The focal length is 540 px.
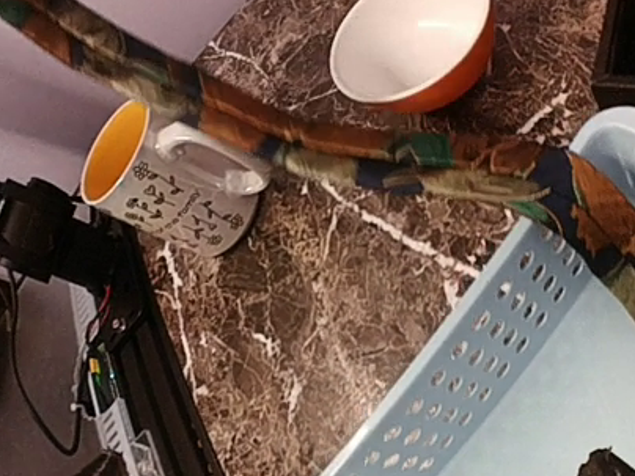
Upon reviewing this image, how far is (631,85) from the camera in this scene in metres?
0.19

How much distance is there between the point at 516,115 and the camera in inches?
12.12

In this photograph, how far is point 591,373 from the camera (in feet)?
0.75

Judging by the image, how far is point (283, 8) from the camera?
1.745ft

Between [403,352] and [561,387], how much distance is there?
0.311 feet

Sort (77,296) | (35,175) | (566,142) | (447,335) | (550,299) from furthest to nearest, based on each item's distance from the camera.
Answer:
(35,175)
(77,296)
(566,142)
(550,299)
(447,335)

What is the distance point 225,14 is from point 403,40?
1.213 ft

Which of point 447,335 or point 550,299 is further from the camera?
point 550,299

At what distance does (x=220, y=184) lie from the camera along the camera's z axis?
393 millimetres

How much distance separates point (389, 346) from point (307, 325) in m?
0.07

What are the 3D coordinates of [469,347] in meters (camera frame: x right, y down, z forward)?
(0.061, 0.045, 0.210)

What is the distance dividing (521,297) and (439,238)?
10.2 cm

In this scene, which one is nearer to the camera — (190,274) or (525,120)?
(525,120)

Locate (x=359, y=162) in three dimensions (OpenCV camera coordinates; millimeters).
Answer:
(18, -32, 229)

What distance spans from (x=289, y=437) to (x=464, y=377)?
15.2 centimetres

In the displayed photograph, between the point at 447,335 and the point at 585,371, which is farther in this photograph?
the point at 585,371

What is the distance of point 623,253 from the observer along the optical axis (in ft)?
0.62

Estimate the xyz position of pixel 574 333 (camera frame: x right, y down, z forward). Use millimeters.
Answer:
(126, 49, 242)

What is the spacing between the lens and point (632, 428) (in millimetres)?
207

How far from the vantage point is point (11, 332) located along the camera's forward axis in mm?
671

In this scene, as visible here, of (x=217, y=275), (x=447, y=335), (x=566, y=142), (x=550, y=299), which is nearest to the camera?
(x=447, y=335)

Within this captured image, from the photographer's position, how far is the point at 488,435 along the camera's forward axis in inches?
9.86

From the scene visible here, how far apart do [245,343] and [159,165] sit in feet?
0.46
